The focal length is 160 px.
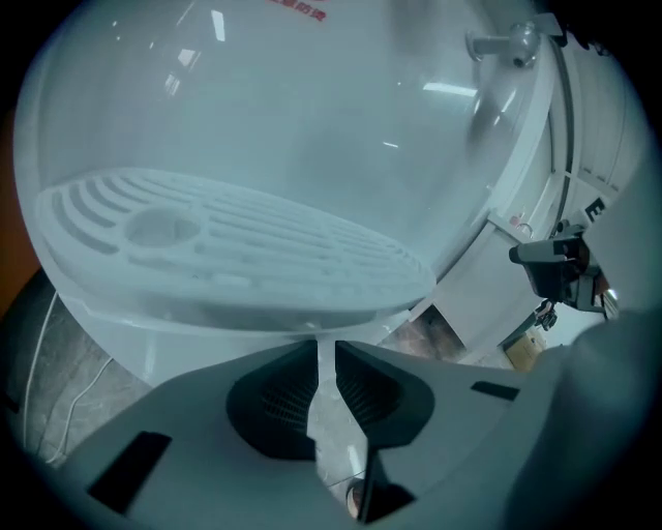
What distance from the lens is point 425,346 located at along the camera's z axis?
817 mm

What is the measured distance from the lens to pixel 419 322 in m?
0.983

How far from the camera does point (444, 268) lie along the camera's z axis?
2.528 feet

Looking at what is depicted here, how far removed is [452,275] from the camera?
0.729 m

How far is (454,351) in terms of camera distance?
89.8 centimetres

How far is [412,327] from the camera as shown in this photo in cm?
89.7

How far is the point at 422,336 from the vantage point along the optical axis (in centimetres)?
87.3
